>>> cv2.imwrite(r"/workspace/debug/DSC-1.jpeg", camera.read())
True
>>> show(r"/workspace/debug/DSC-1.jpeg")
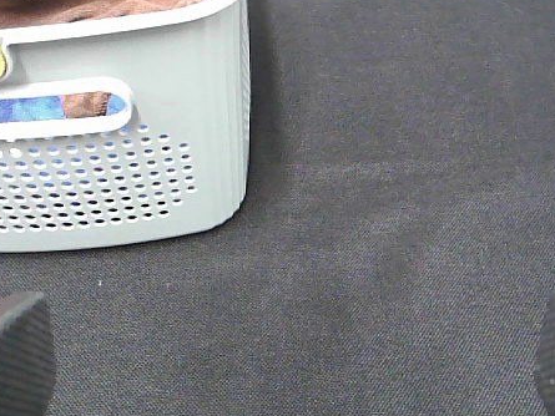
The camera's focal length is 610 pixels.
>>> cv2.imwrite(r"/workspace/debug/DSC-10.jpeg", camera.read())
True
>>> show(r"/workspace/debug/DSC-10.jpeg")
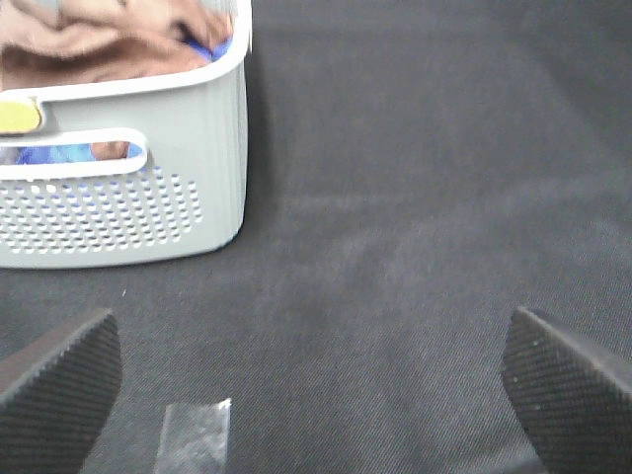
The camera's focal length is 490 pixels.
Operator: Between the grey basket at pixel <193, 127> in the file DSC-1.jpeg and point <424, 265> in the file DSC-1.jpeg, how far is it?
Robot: Roughly 181 millimetres.
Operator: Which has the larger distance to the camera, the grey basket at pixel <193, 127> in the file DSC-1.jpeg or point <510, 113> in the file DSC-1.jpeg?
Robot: Point <510, 113> in the file DSC-1.jpeg.
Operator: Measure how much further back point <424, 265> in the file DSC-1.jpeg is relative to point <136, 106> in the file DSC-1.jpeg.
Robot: I'd say 86 millimetres.
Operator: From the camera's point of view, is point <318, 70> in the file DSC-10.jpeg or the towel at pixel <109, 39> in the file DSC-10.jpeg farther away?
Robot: Point <318, 70> in the file DSC-10.jpeg is the more distant one.
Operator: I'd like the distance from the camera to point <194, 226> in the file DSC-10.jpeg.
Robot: Close to 390 millimetres.
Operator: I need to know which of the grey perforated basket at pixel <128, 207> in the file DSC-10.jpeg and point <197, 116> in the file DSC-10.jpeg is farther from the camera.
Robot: The grey perforated basket at pixel <128, 207> in the file DSC-10.jpeg is the more distant one.
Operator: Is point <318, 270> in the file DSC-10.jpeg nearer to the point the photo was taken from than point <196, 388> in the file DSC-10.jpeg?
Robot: No
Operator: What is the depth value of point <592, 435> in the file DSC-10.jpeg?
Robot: About 89 millimetres from the camera.
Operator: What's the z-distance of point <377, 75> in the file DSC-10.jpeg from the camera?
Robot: I'd say 612 millimetres.
